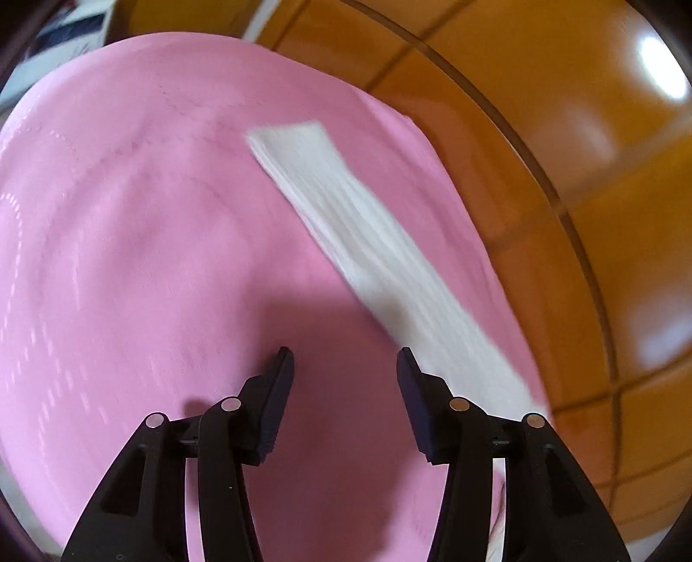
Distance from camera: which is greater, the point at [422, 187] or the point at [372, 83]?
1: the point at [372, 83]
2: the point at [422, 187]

1

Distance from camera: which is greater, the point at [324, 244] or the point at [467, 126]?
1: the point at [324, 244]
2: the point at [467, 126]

2

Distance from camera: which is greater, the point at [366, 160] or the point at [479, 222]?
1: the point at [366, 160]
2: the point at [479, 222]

2

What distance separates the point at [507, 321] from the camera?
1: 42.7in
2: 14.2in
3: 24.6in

2

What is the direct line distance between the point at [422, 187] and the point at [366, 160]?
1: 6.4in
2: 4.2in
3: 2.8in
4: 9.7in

2

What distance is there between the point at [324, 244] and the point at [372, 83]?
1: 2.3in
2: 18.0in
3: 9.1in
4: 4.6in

2

